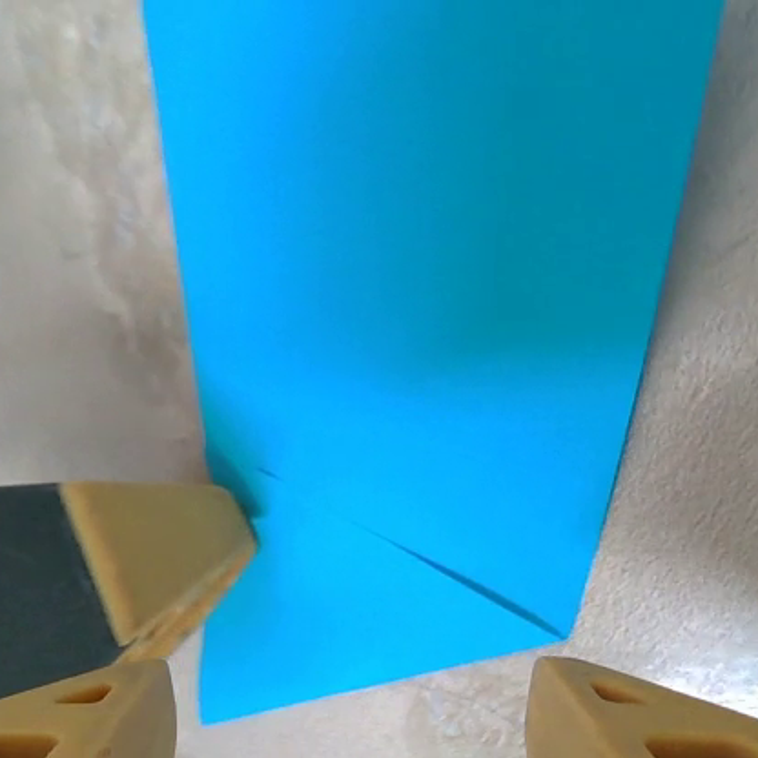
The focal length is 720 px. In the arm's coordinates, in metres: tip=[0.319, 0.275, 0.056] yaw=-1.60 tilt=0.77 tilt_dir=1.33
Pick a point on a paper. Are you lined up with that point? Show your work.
Paper: pixel (425, 274)
Spot straight below the gripper: (530, 571)
Offset right in the picture ≈ -0.023 m
Offset up in the picture ≈ 0.048 m
Picture right, in the arm's axes = (cos(yaw), sin(yaw)) = (cos(-1.60), sin(-1.60)) = (-0.029, -1.000)
Picture up, in the arm's axes = (-sin(yaw), cos(yaw)) = (1.000, -0.029)
Move = offset right · picture right + offset up · picture up = -0.023 · (-0.029, -1.000) + 0.048 · (1.000, -0.029) = (0.049, 0.022) m
Target = tip + move = (0.319, 0.275) + (0.049, 0.022) = (0.368, 0.297) m
Length of the move = √(0.049² + 0.022²) = 0.054 m
Lined up (within 0.02 m)? 0.054 ≥ 0.02, so no
